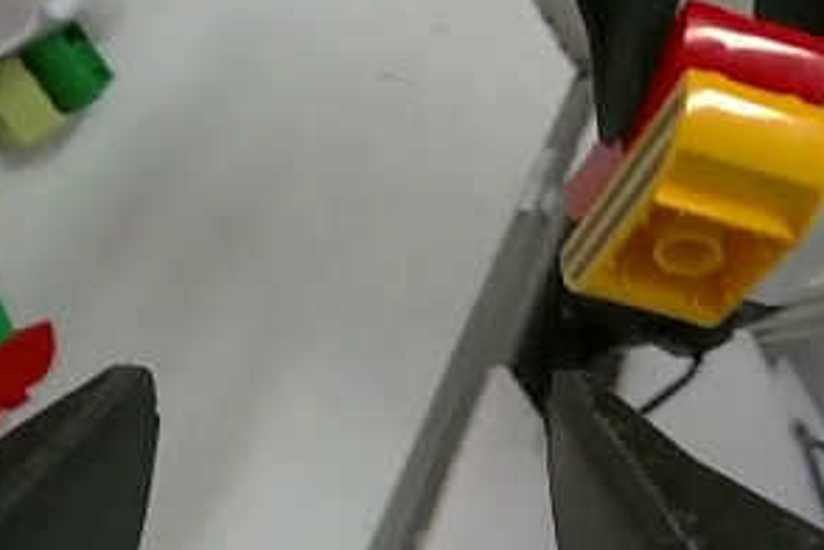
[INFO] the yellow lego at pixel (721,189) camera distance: 203 millimetres
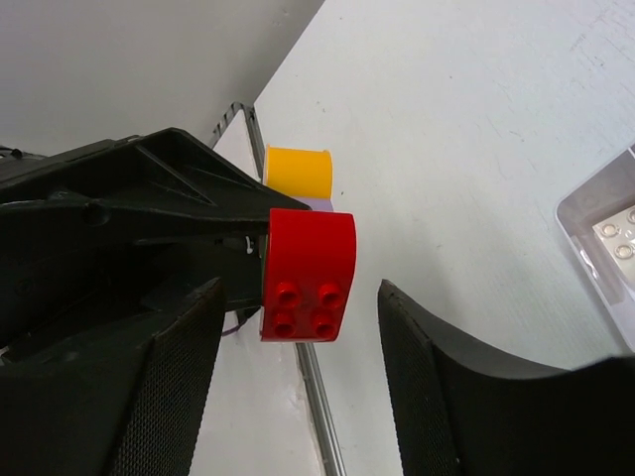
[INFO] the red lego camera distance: 139 millimetres
